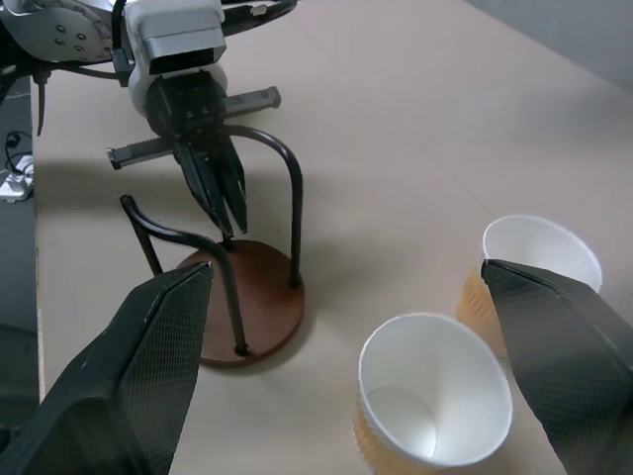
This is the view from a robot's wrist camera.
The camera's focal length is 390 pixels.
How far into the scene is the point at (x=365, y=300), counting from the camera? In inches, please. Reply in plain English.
The z-distance from the camera to the point at (x=365, y=300) is 12.0 inches.
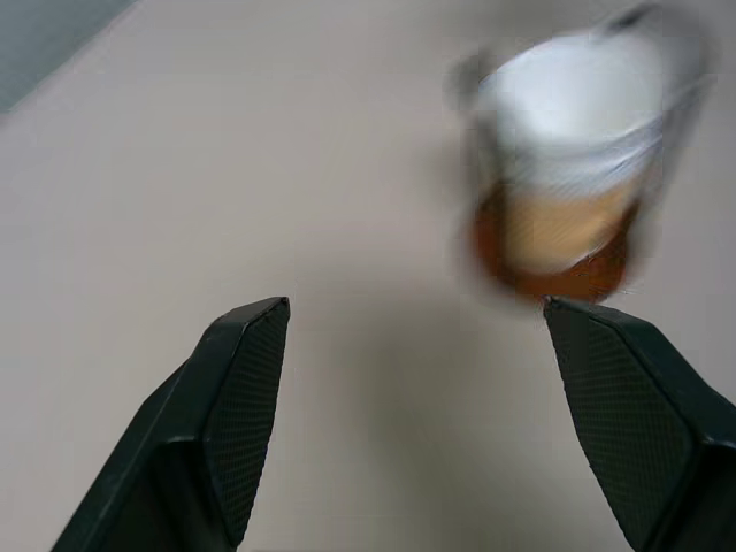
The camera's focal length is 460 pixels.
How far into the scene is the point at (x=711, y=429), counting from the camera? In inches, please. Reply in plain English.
The z-distance from the camera to the point at (x=711, y=429) is 2.3 inches.
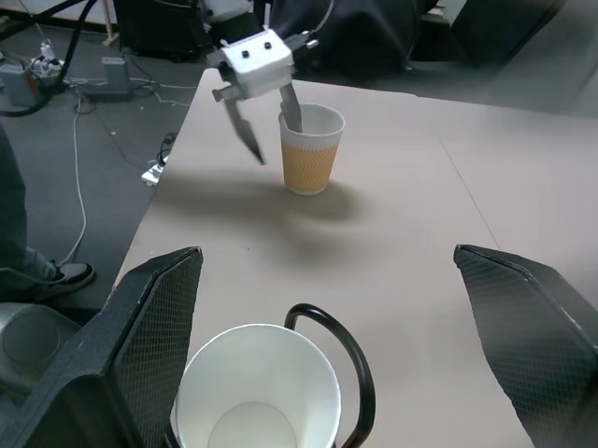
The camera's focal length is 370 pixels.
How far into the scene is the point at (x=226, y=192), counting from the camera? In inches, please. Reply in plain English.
The z-distance from the camera to the point at (x=226, y=192) is 16.5 inches.
